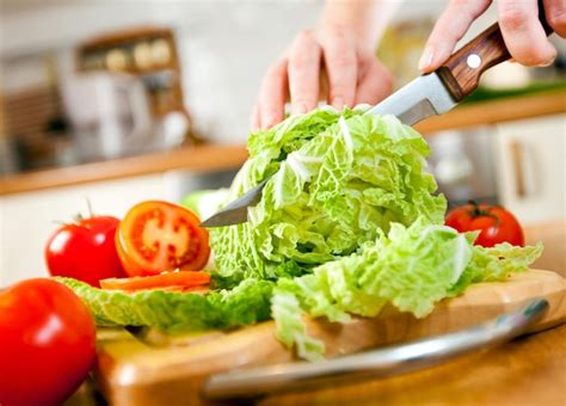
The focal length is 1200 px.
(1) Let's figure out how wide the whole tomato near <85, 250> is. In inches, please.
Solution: Just about 2.2in.
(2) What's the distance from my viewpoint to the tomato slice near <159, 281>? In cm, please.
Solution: The camera is 83.1cm from the tomato slice near <159, 281>.
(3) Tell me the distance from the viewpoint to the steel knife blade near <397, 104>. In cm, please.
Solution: It's about 82.6cm away.
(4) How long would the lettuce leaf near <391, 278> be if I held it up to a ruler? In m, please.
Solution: Best guess, 0.160m.
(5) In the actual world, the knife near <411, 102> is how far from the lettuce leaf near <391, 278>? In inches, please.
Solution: roughly 7.5in
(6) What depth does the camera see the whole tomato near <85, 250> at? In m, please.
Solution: The whole tomato near <85, 250> sits about 0.970m away.
